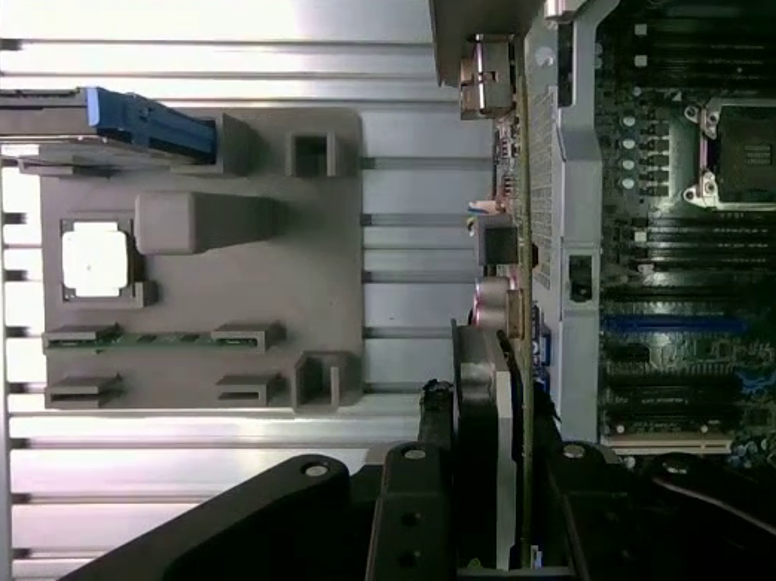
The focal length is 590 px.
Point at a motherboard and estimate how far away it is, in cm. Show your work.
Pixel: (769, 297)
Edge pixels: (766, 20), (766, 467)
Size in the image = 467 − 20 = 447 px
True size ≈ 30.7 cm
Distance = focal length × true size / size in the image = 590 × 30.7 / 447 = 40.5 cm
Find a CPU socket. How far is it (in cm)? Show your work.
Pixel: (755, 141)
Edge pixels: (752, 210), (754, 99)
Size in the image = √((754 − 752)² + (210 − 99)²) = 111 px
True size ≈ 7.5 cm
Distance = focal length × true size / size in the image = 590 × 7.5 / 111 = 39.9 cm
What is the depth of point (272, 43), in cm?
40.3
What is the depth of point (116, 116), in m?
0.250
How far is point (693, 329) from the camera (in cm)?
39.7
